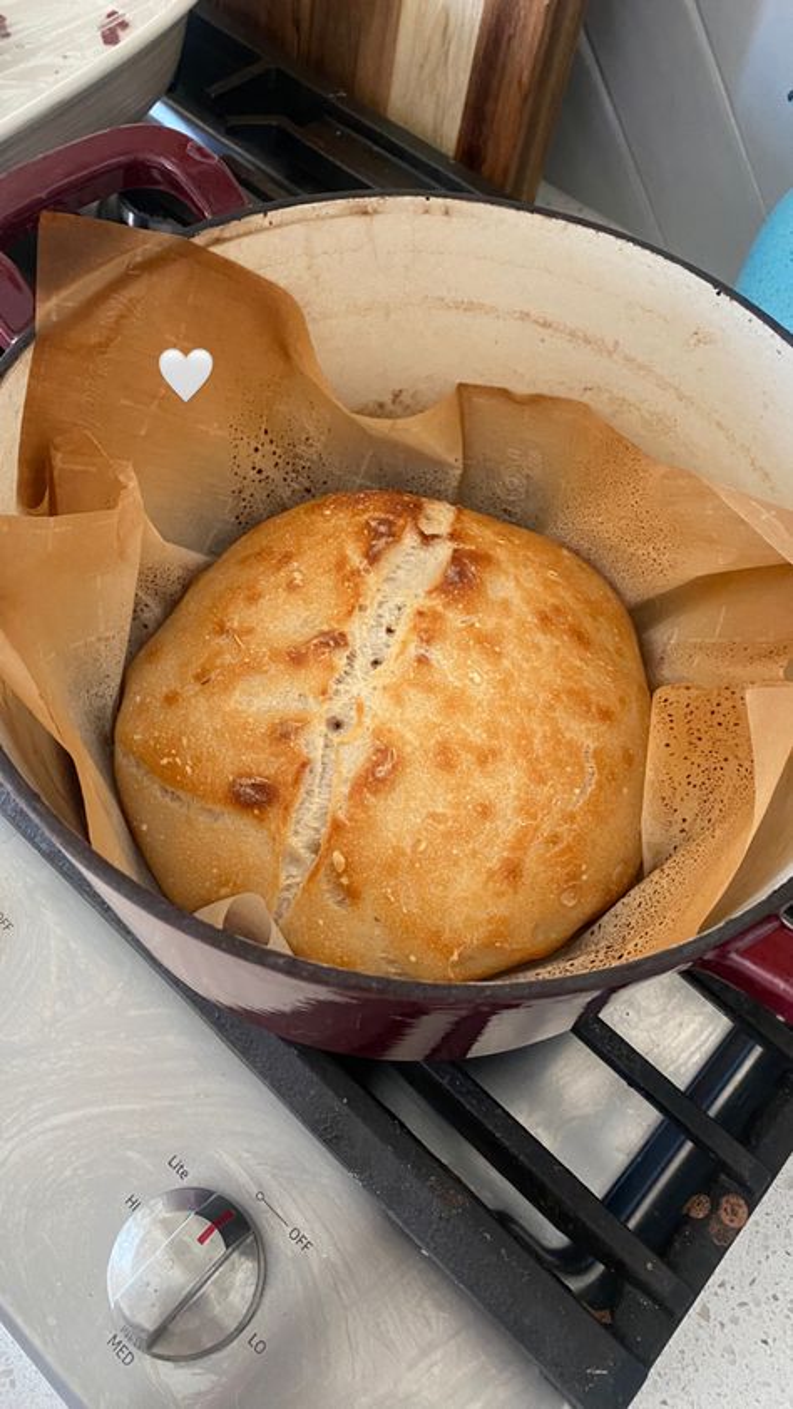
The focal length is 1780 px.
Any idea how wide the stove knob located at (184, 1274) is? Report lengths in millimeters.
48 mm

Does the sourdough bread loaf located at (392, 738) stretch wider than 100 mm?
yes

